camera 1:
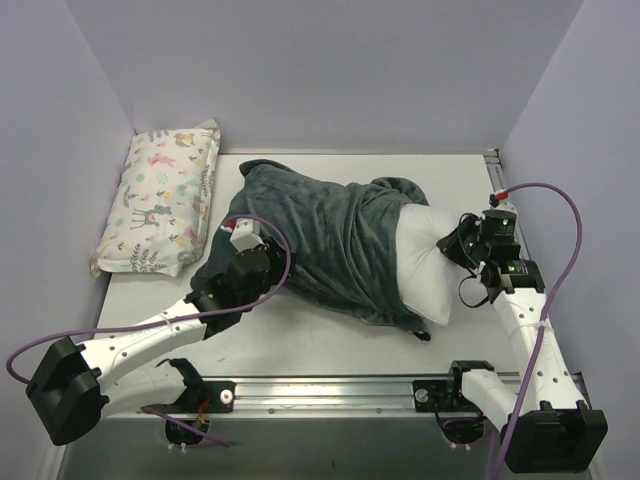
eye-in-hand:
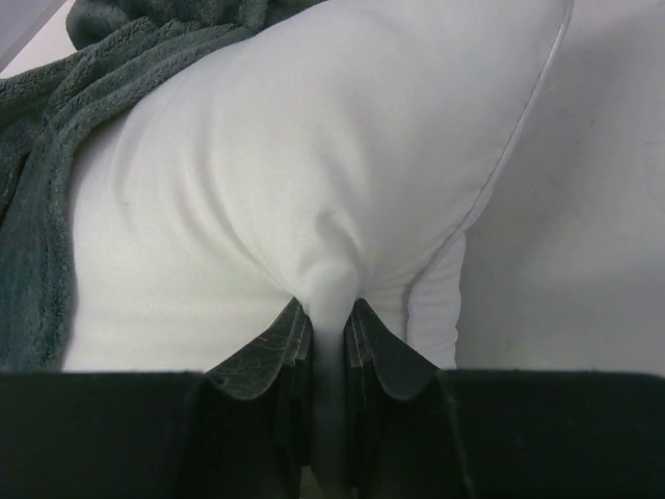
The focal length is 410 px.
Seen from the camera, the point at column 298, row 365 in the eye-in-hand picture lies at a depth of 0.084 metres.
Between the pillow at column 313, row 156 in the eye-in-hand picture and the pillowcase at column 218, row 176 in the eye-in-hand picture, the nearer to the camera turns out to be the pillow.
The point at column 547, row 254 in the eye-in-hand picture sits 0.273 metres from the camera.
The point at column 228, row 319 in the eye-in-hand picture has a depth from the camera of 0.169 metres.
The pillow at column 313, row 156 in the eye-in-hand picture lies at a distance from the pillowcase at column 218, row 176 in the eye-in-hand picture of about 0.047 metres.
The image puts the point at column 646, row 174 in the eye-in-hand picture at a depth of 0.247 metres.
